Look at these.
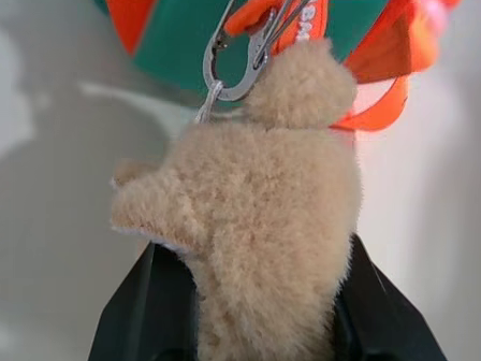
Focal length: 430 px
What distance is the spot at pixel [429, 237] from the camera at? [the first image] About 20.4 cm
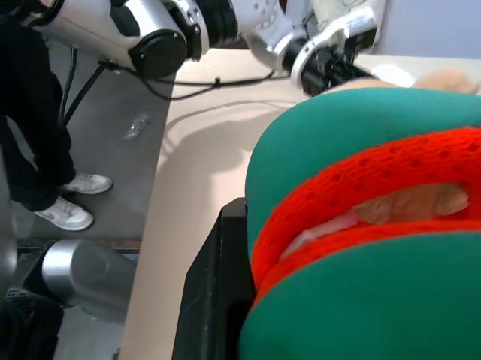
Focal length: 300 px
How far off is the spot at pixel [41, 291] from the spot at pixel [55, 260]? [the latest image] About 3.6 cm
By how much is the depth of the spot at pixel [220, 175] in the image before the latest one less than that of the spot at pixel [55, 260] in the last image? 24.8 cm
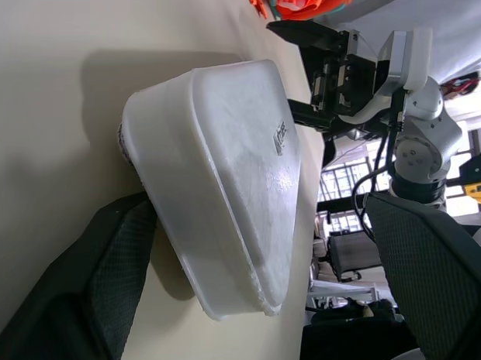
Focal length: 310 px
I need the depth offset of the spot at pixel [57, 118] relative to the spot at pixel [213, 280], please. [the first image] About 9.8 cm
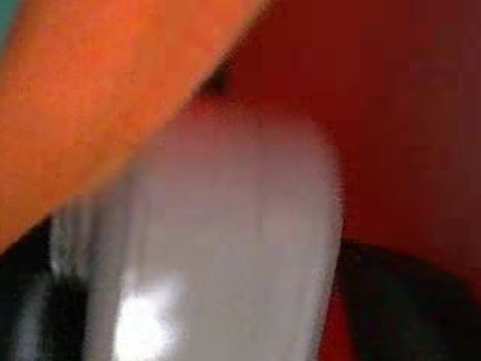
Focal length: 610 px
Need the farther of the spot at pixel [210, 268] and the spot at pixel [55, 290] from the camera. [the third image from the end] The spot at pixel [55, 290]
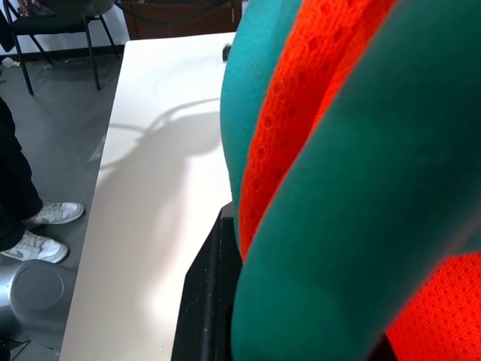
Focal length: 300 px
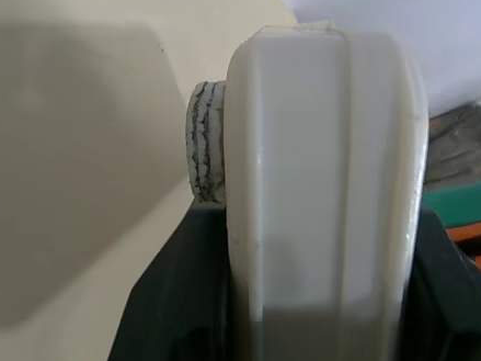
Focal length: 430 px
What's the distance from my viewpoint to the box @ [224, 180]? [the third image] About 8.0 cm
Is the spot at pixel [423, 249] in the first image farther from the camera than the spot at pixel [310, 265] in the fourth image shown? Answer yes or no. Yes
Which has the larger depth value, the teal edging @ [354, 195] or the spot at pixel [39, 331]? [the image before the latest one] The spot at pixel [39, 331]
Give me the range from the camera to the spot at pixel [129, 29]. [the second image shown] About 27.3 cm
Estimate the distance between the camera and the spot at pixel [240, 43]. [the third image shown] About 25.6 cm
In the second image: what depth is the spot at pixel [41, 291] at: About 31.4 cm
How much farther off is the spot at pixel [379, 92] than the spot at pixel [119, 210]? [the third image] About 16.2 cm
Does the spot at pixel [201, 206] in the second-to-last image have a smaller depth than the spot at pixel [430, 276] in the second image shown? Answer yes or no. No
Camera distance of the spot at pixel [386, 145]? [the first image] About 21.2 cm
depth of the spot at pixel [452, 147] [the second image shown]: About 5.1 cm
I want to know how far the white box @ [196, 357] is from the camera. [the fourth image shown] About 6.6 cm
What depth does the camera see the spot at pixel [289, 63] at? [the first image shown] About 7.5 cm
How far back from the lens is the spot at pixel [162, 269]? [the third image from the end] About 6.4 cm
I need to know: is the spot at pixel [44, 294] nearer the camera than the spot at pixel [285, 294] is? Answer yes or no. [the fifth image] No
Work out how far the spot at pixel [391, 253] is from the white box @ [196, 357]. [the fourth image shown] About 3.1 cm
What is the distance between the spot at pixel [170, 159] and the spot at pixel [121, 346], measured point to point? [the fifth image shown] About 20.6 cm
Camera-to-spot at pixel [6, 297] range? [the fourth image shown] About 6.4 cm
